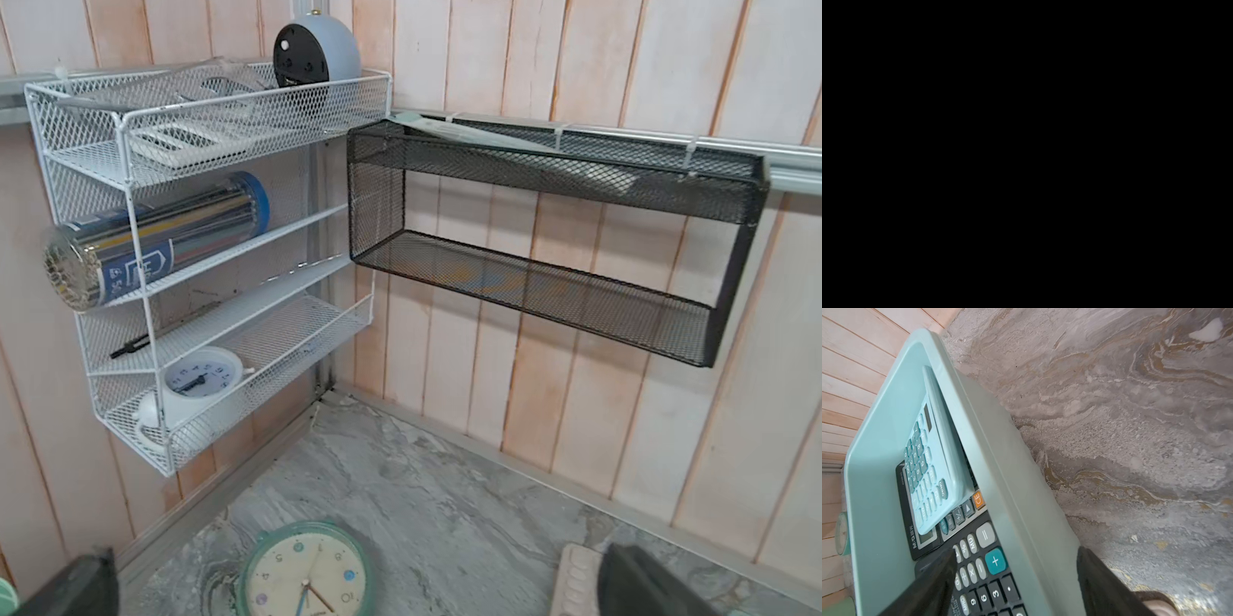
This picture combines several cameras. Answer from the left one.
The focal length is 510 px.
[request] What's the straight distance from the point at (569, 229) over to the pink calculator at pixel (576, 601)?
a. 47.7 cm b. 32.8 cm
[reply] b. 32.8 cm
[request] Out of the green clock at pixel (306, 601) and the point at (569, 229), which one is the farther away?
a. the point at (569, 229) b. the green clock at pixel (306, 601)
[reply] a. the point at (569, 229)
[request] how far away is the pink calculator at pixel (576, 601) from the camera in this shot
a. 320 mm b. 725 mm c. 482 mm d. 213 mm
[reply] c. 482 mm
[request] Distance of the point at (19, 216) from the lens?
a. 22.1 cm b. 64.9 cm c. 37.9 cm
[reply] c. 37.9 cm
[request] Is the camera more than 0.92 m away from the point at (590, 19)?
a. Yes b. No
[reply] b. No
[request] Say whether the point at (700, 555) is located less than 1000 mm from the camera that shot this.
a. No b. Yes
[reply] b. Yes
